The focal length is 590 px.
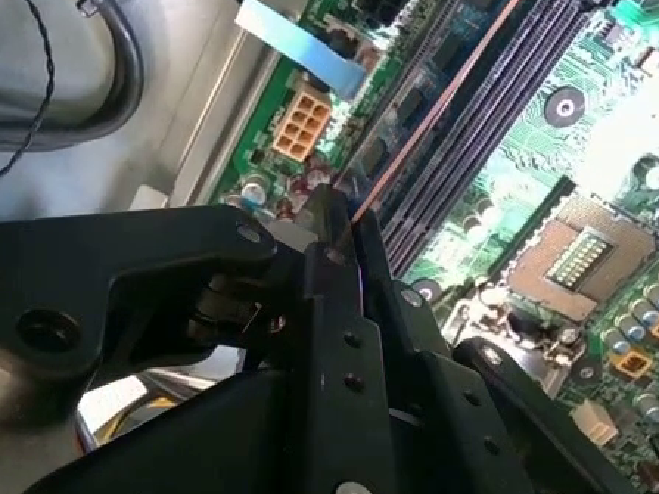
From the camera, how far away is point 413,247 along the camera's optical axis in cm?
18.7

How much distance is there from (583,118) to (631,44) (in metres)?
0.023

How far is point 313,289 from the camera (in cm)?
11.0

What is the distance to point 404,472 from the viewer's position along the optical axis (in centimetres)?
8.0

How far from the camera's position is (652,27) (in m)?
0.162

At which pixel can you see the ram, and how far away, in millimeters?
(451, 81), 155 millimeters

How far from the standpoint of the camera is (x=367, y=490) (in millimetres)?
66

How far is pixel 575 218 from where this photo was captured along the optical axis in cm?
18.9

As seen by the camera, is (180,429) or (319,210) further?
(319,210)

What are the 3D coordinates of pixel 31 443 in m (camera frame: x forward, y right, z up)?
(0.065, -0.034, -0.022)

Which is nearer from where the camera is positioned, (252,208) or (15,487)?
(15,487)

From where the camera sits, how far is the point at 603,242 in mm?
194

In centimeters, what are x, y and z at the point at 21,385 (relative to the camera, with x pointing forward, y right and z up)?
(6.2, -3.4, -1.5)

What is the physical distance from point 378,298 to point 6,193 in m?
0.139

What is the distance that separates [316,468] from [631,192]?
161mm

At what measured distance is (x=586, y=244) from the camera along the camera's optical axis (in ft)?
0.637

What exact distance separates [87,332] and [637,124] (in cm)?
16.8

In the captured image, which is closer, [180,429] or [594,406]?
[180,429]
